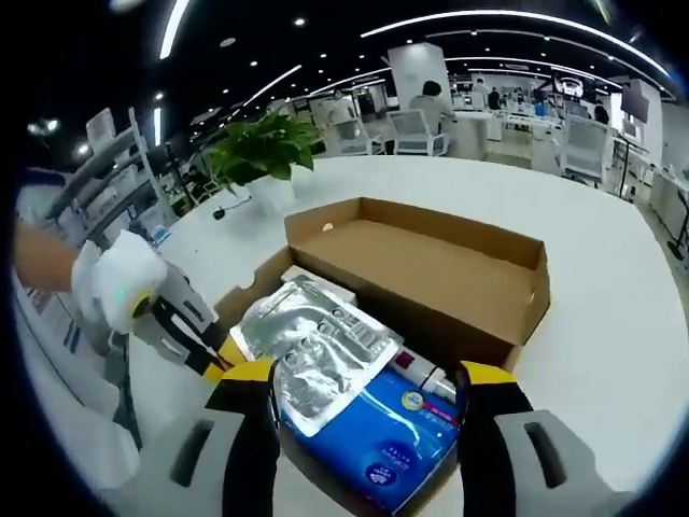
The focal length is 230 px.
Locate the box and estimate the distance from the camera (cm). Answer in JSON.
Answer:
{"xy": [431, 269], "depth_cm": 22.9}

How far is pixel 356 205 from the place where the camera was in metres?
0.383

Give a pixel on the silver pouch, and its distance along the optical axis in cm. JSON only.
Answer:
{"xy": [312, 349], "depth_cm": 19.4}

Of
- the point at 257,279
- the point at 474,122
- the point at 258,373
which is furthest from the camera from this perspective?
the point at 474,122

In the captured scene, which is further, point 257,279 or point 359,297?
point 257,279

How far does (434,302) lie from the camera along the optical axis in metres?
0.177

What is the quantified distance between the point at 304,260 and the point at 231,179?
45.2 centimetres

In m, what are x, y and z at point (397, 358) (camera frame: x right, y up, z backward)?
(0.036, -0.091, -0.202)

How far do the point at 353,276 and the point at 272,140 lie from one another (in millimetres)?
507

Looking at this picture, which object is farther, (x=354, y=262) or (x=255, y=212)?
(x=255, y=212)

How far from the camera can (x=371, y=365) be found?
174mm

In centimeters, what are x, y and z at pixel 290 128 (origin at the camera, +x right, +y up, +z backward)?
(-19.6, 37.5, -53.3)

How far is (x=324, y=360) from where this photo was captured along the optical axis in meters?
0.184

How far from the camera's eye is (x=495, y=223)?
1.255 feet

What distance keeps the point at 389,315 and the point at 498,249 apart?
16.5 centimetres

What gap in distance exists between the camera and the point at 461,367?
10.3 centimetres

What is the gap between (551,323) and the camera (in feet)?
0.664

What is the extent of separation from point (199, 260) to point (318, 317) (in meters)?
0.574

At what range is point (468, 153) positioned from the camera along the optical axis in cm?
240.9
